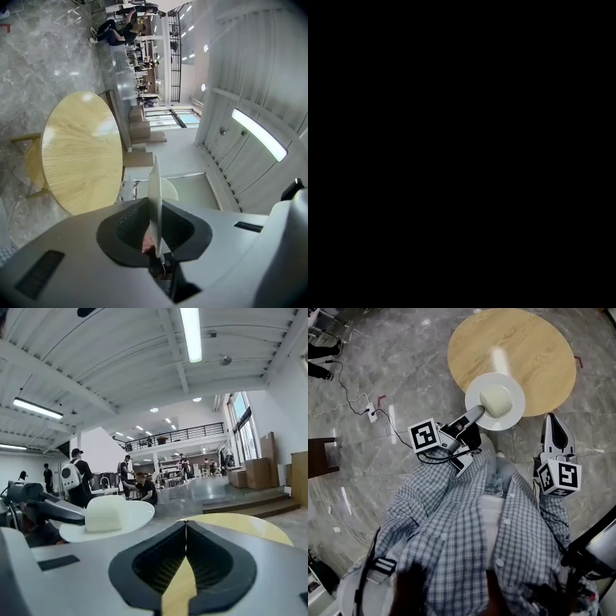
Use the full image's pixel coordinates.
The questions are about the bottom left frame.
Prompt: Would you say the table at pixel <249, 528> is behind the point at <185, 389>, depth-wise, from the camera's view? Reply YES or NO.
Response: NO

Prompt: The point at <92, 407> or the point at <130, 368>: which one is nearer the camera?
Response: the point at <130, 368>

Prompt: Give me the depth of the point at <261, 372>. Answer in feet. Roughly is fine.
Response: approx. 5 feet

